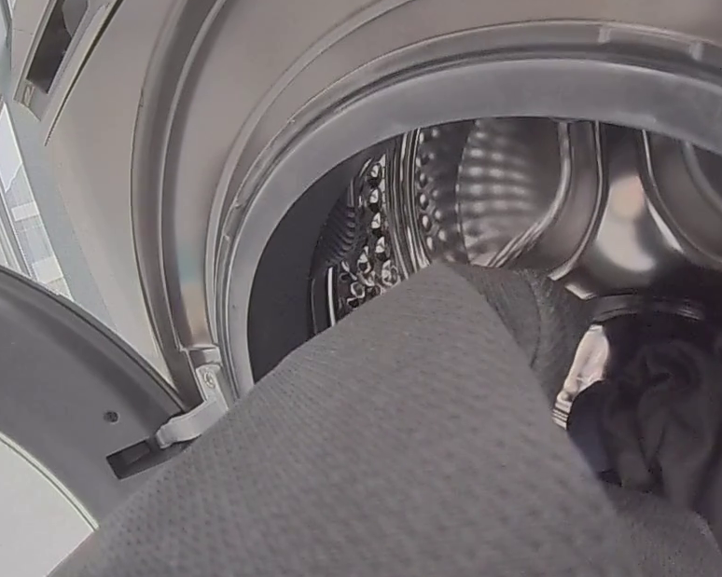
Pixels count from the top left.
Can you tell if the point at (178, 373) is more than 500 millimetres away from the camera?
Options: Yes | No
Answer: No
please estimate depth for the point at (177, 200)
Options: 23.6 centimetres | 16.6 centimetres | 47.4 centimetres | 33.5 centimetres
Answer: 23.6 centimetres
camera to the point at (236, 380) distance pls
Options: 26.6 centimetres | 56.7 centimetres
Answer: 26.6 centimetres
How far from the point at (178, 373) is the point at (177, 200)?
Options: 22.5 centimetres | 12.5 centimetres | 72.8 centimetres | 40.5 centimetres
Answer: 12.5 centimetres
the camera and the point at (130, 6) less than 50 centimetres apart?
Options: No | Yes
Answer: Yes
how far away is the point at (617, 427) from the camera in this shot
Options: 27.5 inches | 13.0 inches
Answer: 13.0 inches
